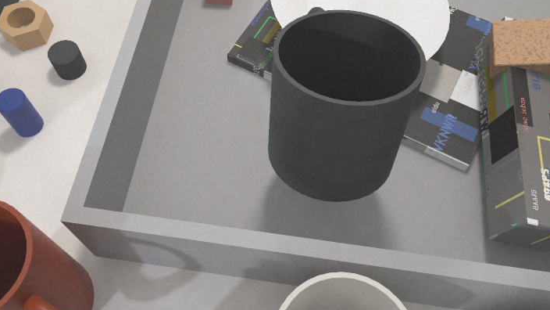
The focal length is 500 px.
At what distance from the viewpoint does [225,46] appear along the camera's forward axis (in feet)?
1.488

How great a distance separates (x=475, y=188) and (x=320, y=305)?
15.5 centimetres

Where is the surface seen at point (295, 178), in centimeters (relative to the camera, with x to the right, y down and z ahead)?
(1.3, 1.4, 31.4)

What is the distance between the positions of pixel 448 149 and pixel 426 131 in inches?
0.88

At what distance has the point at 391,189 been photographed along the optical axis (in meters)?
0.393

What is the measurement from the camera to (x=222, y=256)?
1.043 feet

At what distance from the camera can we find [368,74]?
0.338m

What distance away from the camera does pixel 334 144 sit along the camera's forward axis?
0.279 metres

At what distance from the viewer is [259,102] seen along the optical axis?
0.427m

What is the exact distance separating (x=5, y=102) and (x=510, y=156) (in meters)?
0.373

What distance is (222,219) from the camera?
37.7 cm

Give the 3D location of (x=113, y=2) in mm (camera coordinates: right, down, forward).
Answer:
(-156, -147, 478)

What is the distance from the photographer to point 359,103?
25.7 cm
